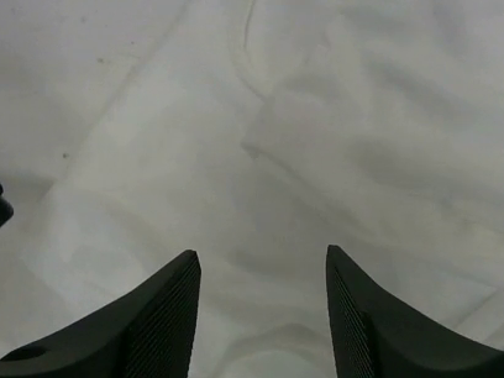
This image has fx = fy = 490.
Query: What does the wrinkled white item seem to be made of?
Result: It seems to be made of thin fabric.
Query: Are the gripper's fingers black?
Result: Yes, they're black.
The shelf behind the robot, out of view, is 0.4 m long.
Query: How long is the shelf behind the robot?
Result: 0.4 m
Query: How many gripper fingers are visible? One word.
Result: Two
Query: how far the spot @ x=449, y=119 from gripper fingers
I need it in millimetres. No need to be exact.
Result: Approximately 79 millimeters
